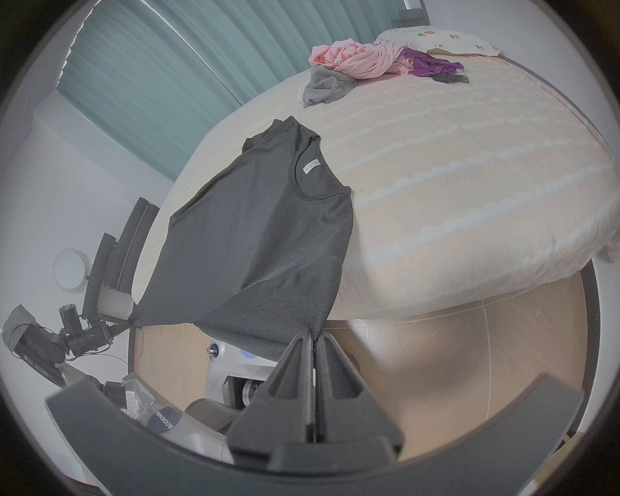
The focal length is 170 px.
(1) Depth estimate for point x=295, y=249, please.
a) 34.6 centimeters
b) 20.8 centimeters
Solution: b
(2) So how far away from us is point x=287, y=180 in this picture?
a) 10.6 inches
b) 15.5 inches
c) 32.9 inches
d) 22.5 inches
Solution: a
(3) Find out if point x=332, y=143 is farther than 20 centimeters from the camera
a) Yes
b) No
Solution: a
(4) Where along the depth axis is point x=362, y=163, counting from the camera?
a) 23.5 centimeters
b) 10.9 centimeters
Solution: a
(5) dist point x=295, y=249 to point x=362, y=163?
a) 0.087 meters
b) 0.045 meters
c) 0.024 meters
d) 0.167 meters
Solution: d
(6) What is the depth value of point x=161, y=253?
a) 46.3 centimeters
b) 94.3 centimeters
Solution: a
